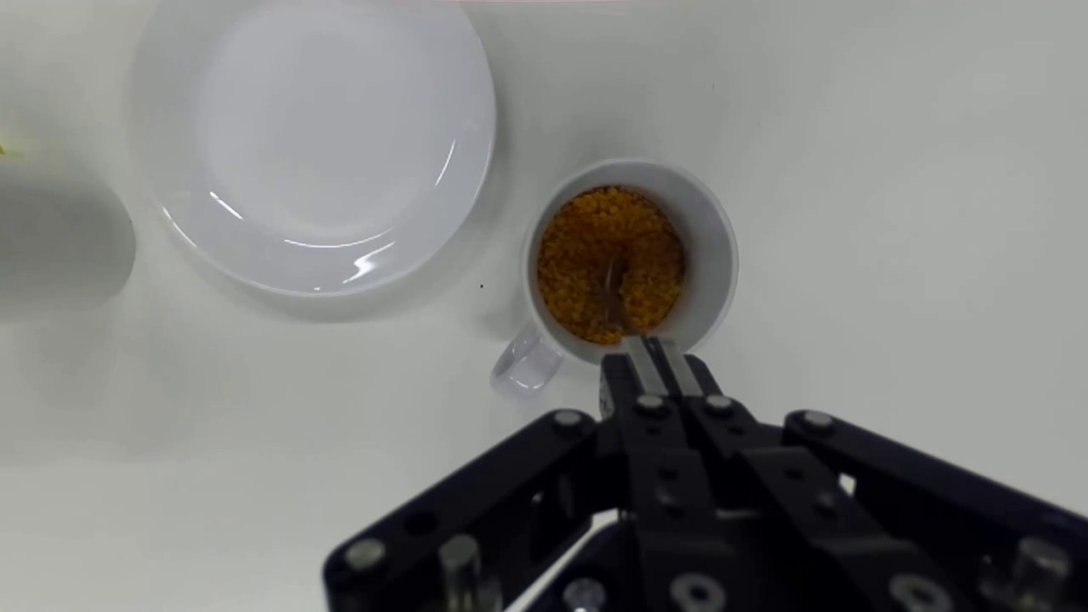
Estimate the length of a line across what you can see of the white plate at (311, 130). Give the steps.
Real span ≈ 18.7 cm
Edge pixels: (133, 147), (492, 147)
Span in the image = 492 - 133 = 359 px
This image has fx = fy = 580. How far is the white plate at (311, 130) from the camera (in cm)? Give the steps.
Distance from the camera = focal length · real span / span in the image = 580 · 18.7 / 359 = 30.2 cm
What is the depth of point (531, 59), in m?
0.32
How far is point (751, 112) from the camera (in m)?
0.33
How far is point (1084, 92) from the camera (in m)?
0.33
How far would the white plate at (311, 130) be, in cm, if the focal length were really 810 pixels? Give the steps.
Distance from the camera = focal length · real span / span in the image = 810 · 18.7 / 359 = 42.2 cm
